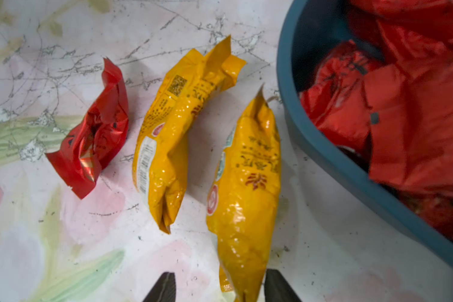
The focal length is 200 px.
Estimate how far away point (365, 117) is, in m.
0.105
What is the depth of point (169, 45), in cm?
17.4
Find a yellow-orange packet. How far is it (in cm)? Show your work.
Pixel: (243, 194)
Edges: (207, 205), (275, 217)
Apparent span = sqrt((275 - 207)^2 + (217 - 205)^2) = 69 px
Physical span: about 3.4 cm
Distance from the camera = focal length * physical span / apparent span = 200 * 3.4 / 69 = 9.9 cm
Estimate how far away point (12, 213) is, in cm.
18.7
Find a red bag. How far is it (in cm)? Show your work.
Pixel: (93, 142)
Edges: (65, 181), (124, 84)
Apparent span = sqrt((124 - 65)^2 + (181 - 84)^2) = 114 px
Physical span: about 8.3 cm
Distance from the camera = focal length * physical span / apparent span = 200 * 8.3 / 114 = 14.6 cm
